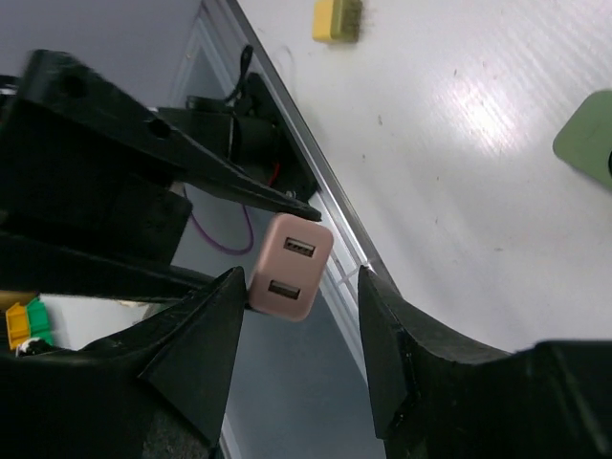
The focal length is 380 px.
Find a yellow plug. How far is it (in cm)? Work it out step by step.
Pixel: (337, 16)
Edge pixels: (314, 21), (359, 21)
Span in the image = 359 - 314 = 45 px
Real span ≈ 4.7 cm
Depth = focal length * real span / span in the image = 380 * 4.7 / 45 = 39.7 cm
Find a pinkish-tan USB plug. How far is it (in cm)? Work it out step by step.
Pixel: (296, 249)
Edge pixels: (274, 315), (305, 220)
Span in the image = sqrt((305 - 274)^2 + (315 - 220)^2) = 100 px
Real span ≈ 4.1 cm
Depth = focal length * real span / span in the image = 380 * 4.1 / 100 = 15.6 cm
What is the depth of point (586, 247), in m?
0.25
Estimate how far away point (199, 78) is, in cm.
64.1
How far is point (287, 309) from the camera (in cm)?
15.3
